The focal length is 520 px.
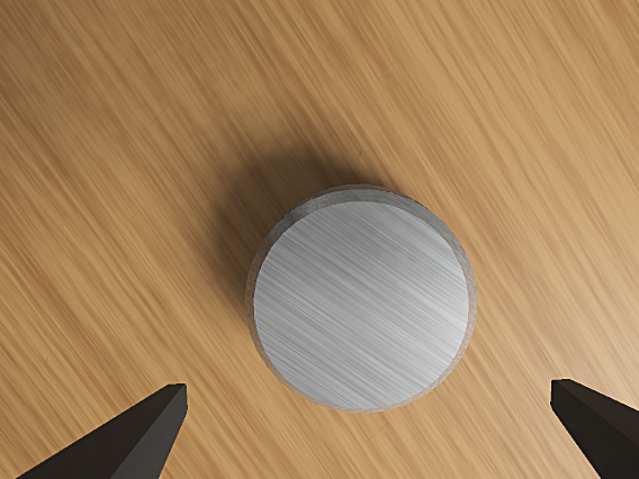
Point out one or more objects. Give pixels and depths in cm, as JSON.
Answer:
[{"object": "can", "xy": [360, 299], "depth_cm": 18.8}]

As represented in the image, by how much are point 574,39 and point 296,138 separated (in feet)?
0.379

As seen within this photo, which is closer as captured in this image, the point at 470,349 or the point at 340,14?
the point at 340,14

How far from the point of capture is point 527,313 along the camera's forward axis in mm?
221

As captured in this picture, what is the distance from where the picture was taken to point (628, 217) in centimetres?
21.2

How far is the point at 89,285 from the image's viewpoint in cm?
22.9

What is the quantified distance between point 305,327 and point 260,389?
5.9 centimetres

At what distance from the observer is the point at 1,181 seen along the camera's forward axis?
223 mm

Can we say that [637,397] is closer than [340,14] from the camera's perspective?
No

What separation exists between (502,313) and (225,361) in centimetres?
12.1

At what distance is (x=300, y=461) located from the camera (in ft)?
0.781

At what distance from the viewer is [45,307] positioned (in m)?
0.232

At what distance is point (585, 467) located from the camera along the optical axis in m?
0.232

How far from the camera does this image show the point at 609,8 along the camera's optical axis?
199 mm

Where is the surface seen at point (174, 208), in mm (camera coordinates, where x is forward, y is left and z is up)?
(221, 61, 13)

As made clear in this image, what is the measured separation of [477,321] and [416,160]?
73 millimetres

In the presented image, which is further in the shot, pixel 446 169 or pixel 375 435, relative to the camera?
pixel 375 435

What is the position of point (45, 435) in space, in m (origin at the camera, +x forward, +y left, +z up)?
(0.243, 0.125, -0.090)
